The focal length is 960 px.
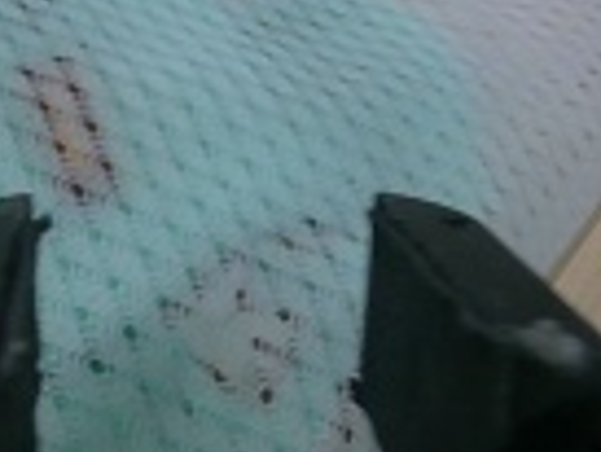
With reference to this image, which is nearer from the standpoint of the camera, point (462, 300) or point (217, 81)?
point (462, 300)

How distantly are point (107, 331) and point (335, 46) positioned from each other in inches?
3.53

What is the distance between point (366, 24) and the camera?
225 millimetres

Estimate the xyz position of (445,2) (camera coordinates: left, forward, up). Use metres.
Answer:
(-0.034, 0.238, 0.054)

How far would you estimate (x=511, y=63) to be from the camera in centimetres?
23.1

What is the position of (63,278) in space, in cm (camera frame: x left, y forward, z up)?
(4.2, 16.3, -0.9)

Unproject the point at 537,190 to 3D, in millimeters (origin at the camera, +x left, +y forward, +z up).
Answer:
(-48, 212, 8)

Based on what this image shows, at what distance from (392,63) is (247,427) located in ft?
0.309

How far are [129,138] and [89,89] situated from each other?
0.013m

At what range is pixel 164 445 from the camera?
15.7 centimetres

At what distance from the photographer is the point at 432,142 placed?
0.687 feet

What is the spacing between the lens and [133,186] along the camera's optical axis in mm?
177

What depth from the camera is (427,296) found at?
0.091 metres

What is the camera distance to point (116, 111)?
185 millimetres

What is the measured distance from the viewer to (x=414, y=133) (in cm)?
20.9

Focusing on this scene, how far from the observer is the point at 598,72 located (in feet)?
0.781

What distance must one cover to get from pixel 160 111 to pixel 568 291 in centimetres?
8.8
